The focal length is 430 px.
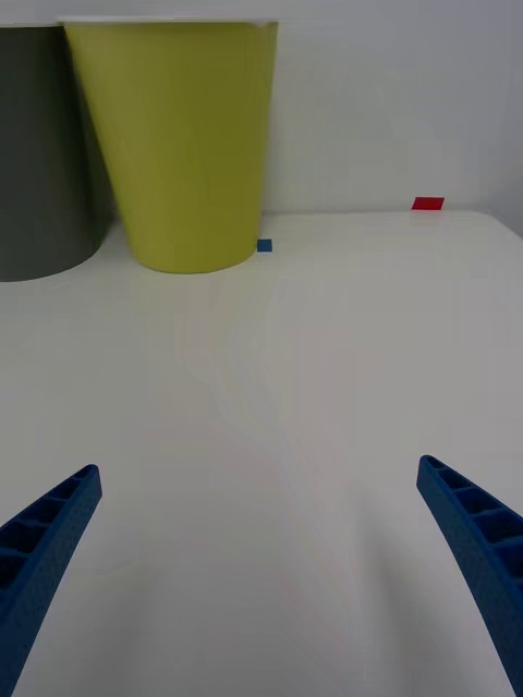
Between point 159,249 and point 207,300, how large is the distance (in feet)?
0.277

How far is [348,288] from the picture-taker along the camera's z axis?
0.455 metres

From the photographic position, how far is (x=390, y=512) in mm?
247

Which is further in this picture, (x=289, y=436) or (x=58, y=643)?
(x=289, y=436)

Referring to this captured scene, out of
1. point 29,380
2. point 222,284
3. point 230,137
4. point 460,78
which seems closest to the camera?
point 29,380

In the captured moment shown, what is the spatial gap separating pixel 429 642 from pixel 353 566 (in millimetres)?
46

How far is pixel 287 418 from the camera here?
0.308 meters

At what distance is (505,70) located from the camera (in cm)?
53.0

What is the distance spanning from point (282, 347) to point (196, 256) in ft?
0.536

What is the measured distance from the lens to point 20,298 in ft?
1.459

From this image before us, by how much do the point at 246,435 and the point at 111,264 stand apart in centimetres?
31.4

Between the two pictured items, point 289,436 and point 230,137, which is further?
point 230,137

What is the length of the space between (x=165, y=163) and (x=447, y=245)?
0.358m

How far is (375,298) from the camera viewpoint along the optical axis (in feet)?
1.436

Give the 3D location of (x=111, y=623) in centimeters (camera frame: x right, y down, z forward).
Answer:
(-7.0, 13.1, 20.3)

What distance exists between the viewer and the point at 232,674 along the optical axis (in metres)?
0.186

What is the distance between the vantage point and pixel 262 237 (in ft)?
1.850

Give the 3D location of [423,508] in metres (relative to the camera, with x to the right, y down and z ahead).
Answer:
(0.097, 0.092, 0.249)

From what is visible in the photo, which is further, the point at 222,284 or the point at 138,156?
the point at 222,284

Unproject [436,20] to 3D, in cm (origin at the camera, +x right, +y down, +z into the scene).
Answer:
(20.9, -38.6, 49.2)

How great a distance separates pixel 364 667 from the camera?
0.188 meters

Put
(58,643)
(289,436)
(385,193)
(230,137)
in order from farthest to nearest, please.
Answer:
(385,193) > (230,137) > (289,436) > (58,643)

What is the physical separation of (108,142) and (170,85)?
95 mm
